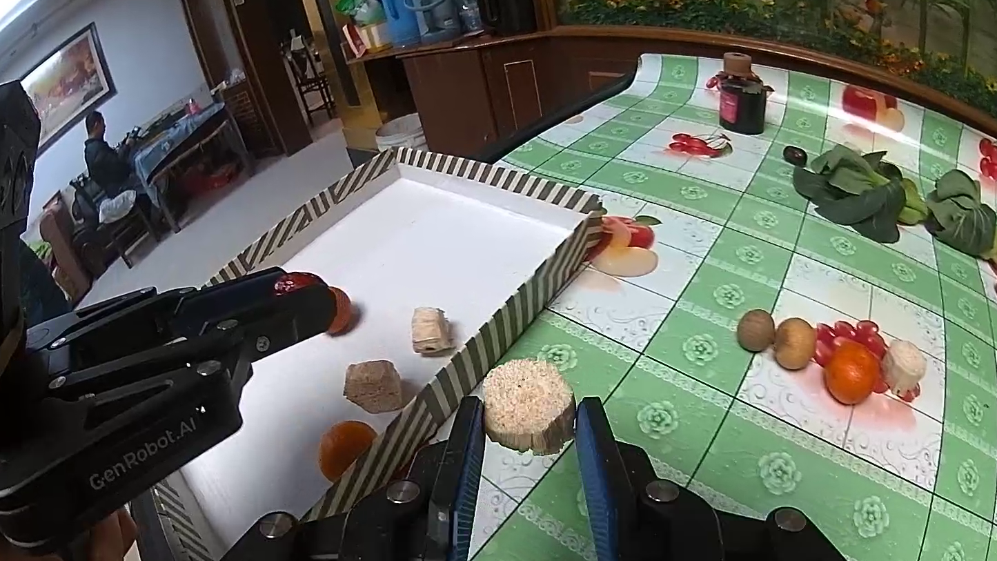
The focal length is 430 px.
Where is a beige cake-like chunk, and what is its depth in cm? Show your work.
Pixel: (528, 397)
Opposite edges: (485, 406), (575, 406)
Apparent size = 575 - 485 = 90 px
True size ≈ 2.5 cm
Distance from the camera = focal length * true size / apparent size = 430 * 2.5 / 90 = 11.9 cm
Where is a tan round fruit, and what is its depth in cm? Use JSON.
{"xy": [796, 337], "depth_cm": 19.1}
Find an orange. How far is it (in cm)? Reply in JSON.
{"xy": [854, 368], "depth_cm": 16.8}
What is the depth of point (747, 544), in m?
0.06
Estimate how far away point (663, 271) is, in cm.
27.8
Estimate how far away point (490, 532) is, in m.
0.17
